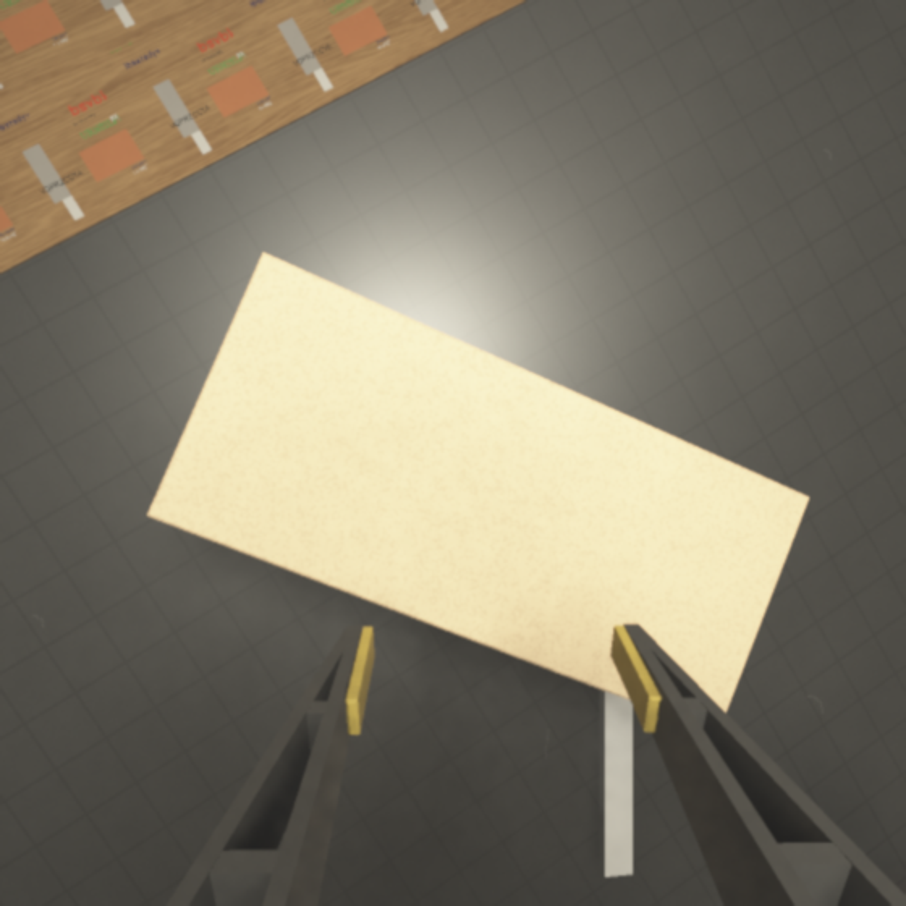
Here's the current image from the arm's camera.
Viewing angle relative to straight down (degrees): 6 degrees
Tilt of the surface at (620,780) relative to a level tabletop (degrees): 0 degrees
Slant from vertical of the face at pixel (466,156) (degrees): 90 degrees
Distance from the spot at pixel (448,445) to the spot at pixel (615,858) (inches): 7 inches
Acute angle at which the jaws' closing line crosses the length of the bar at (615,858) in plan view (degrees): 90 degrees
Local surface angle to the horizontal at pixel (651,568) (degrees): 0 degrees
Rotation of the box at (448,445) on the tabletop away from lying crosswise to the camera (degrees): 23 degrees
